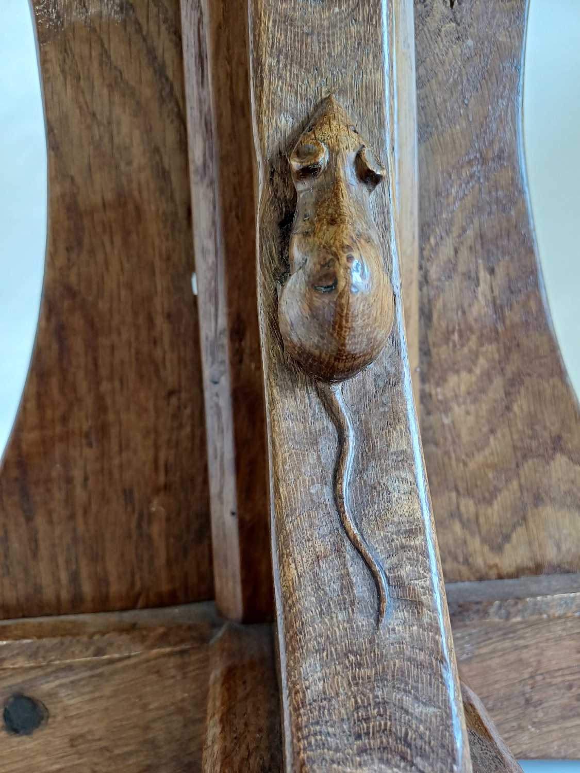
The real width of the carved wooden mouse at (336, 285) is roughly 0.02 m.
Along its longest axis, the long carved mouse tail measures 0.05 m.
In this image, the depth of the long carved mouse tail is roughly 0.20 m.
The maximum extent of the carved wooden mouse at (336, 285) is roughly 0.11 m.
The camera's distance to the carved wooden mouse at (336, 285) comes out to 0.18 m.
